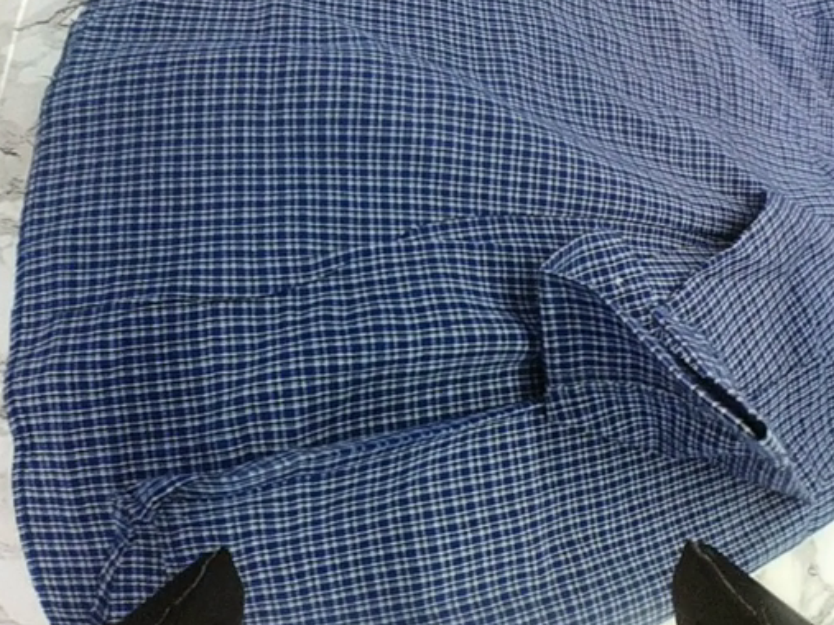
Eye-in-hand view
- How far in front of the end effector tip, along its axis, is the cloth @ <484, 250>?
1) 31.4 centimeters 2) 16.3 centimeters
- 2) 16.3 centimeters
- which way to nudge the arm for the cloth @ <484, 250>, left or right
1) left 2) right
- 2) right
